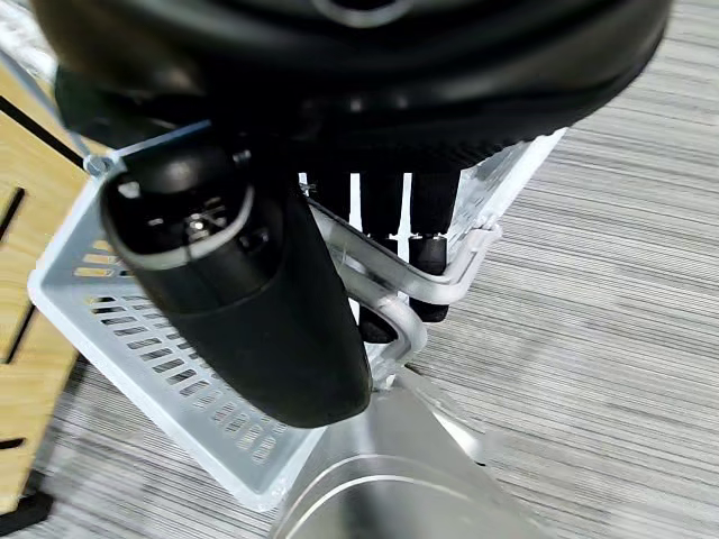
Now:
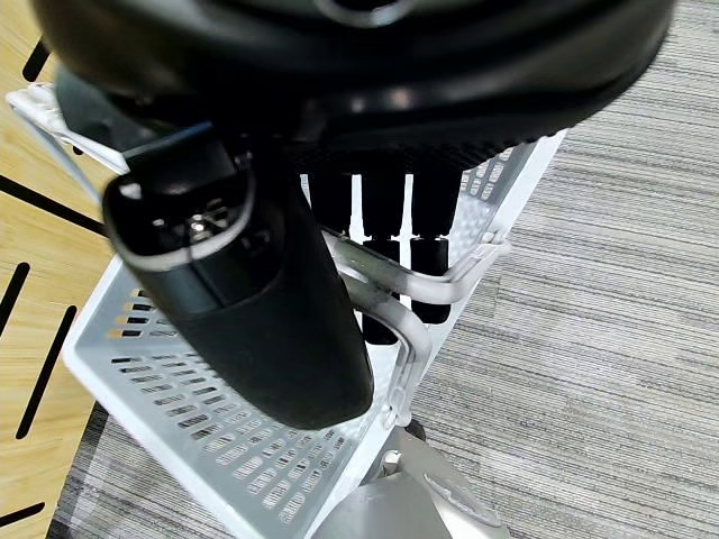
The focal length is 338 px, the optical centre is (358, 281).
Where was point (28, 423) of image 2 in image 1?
[13, 351]
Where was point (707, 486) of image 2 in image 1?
[644, 414]
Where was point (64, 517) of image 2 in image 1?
[41, 465]
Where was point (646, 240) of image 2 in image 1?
[589, 204]
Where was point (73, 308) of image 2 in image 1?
hidden
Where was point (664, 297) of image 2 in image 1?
[604, 252]
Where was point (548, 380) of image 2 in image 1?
[505, 323]
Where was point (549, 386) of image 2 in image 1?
[505, 329]
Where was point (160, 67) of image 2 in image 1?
on the gripper
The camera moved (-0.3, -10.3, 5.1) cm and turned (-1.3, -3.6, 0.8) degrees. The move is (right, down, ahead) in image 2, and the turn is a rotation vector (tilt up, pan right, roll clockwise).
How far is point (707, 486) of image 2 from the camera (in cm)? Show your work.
Same point in image 1: (644, 414)
Lens distortion: too large to triangulate
Estimated depth: about 49.0 cm
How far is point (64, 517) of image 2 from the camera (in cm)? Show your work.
Same point in image 1: (41, 465)
Lens distortion: small
With the camera's turn undone = (41, 465) rotated by (1.3, 3.6, -0.8) degrees = (84, 450)
Parallax in y = 450 - 517 = -67 px
Pixels from centre = 450 - 281 = 169 px
Depth = (focal length * move down - pixels from centre * move ahead) / parallax = (338 * (-10.3) - 169 * 5.1) / (-67) = (-3481.4 - 861.9) / (-67) = -4343.3 / (-67) = 64.8 cm
